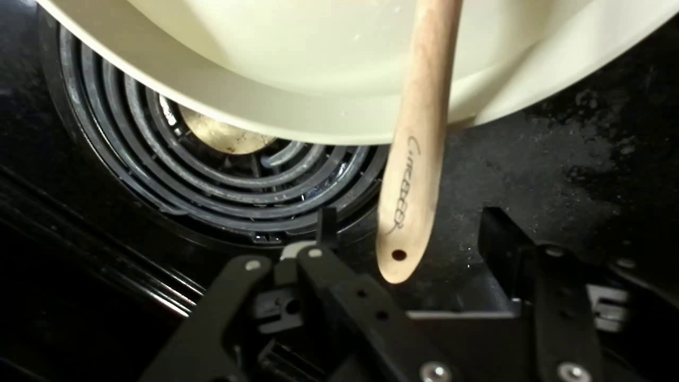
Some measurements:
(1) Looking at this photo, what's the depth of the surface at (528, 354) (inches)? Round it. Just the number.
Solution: 3
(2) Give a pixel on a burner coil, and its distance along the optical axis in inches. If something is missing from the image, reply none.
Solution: (265, 199), 10 inches
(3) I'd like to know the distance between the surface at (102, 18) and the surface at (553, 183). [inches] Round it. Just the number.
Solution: 10
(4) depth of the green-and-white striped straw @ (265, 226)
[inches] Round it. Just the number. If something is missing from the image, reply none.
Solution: none
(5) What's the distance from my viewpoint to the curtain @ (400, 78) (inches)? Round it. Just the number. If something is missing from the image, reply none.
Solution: none
